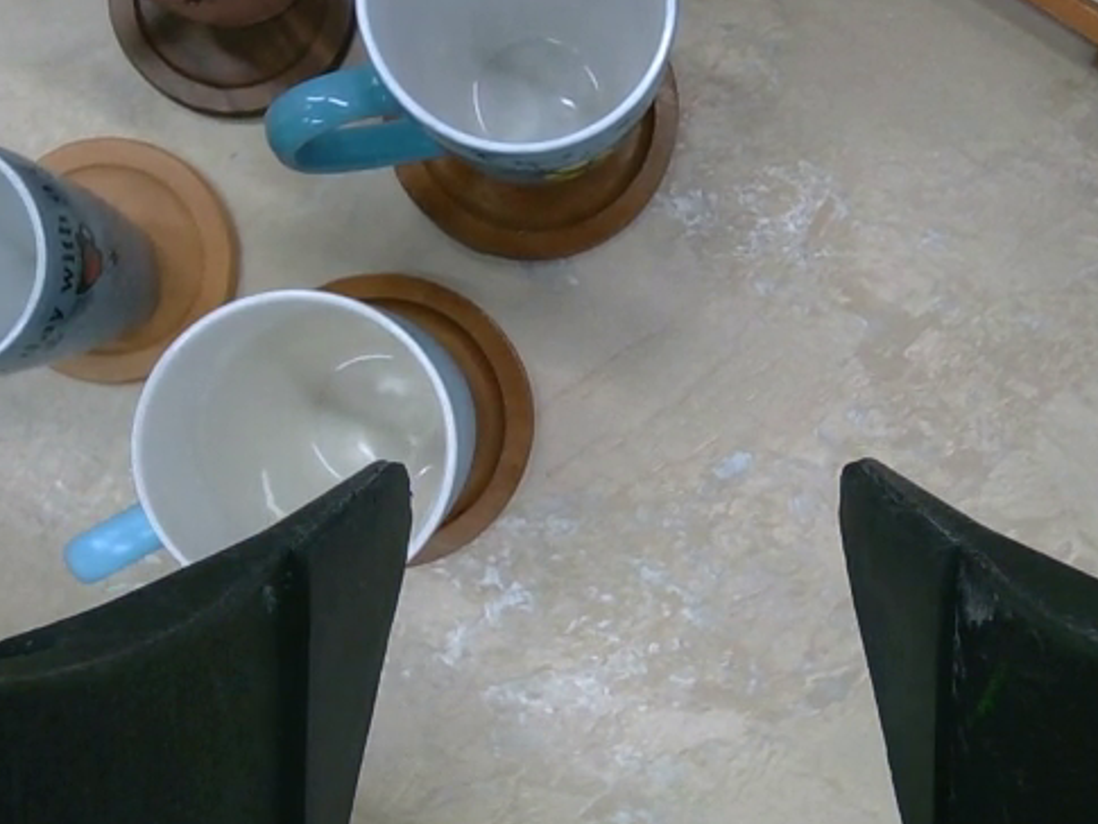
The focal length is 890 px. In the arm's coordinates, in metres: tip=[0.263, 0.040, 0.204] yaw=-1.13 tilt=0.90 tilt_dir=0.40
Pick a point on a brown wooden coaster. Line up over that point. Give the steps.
Brown wooden coaster: at (467, 333)
Going straight down, the gripper lands at: (600, 425)
Offset right in the picture ≈ -0.050 m
Offset up in the picture ≈ 0.035 m
Picture right, in the arm's axes = (cos(yaw), sin(yaw)) = (cos(-1.13), sin(-1.13)) = (0.427, -0.904)
Picture up, in the arm's axes = (-sin(yaw), cos(yaw)) = (0.904, 0.427)
Move = offset right * picture right + offset up * picture up = -0.050 * (0.427, -0.904) + 0.035 * (0.904, 0.427) = (0.010, 0.060) m
Goal = tip + move = (0.263, 0.040) + (0.010, 0.060) = (0.273, 0.100) m
Distance to move = sqrt(0.010^2 + 0.060^2) = 0.061 m
Lined up before moving (within 0.02 m)? 0.061 >= 0.02, so no
